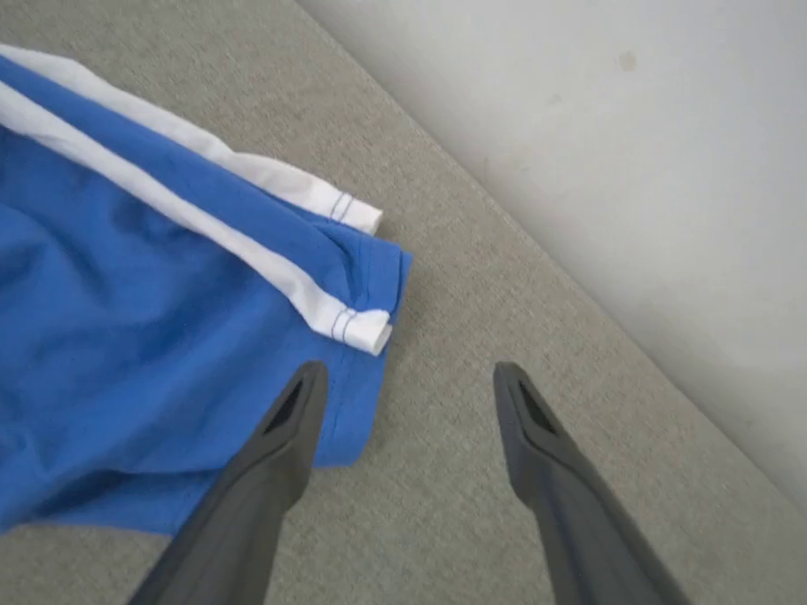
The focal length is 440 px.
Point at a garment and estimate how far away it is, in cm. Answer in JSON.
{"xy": [69, 311], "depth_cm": 15.6}
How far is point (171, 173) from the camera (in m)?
0.174
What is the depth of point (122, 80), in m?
0.206
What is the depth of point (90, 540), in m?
0.155
